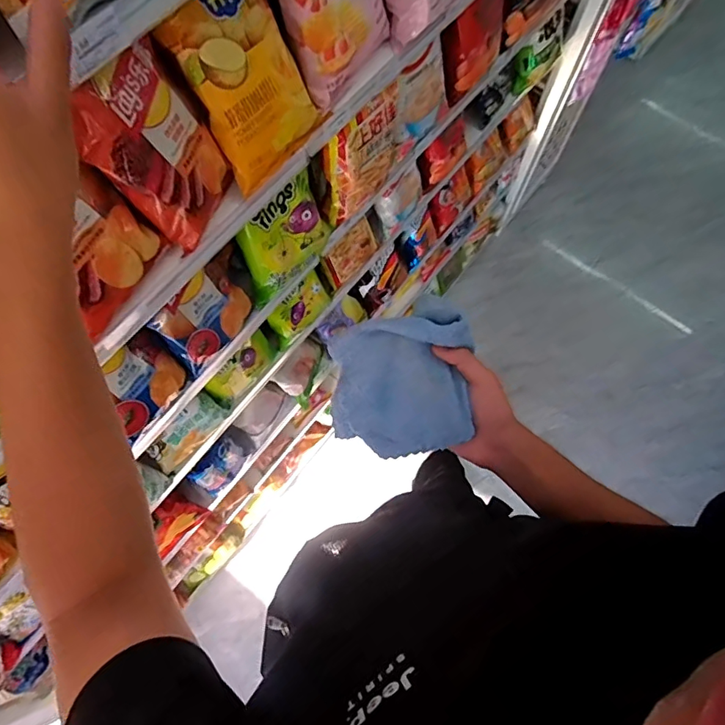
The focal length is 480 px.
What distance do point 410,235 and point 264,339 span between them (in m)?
0.48

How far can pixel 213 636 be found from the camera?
1.39 m

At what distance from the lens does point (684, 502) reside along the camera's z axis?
5.480 feet

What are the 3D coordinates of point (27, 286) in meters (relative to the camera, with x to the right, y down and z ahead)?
(-0.189, -0.042, 0.277)

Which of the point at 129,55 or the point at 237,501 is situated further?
the point at 237,501

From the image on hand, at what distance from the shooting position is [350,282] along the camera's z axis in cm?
102.1

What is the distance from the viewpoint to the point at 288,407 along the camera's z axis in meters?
1.15

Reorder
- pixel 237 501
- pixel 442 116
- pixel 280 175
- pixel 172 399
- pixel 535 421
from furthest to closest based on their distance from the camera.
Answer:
pixel 535 421 → pixel 237 501 → pixel 442 116 → pixel 172 399 → pixel 280 175

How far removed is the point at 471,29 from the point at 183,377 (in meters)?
0.74

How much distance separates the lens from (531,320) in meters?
1.84

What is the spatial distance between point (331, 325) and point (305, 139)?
56.9cm

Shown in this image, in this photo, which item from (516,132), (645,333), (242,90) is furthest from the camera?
(645,333)

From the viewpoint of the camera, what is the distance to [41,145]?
271 millimetres

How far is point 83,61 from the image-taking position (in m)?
0.37

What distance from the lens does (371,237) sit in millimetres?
1018

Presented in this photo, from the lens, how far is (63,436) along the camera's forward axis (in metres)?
0.30

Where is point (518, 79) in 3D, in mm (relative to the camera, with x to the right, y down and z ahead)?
(376, -680, 1206)

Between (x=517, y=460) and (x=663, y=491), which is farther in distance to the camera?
(x=663, y=491)

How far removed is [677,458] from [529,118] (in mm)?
1227

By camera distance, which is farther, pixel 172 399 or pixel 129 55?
pixel 172 399

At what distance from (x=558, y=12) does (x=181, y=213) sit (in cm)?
105.6

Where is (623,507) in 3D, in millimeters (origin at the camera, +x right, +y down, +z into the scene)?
(257, 143, 467)

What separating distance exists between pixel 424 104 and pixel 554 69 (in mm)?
700
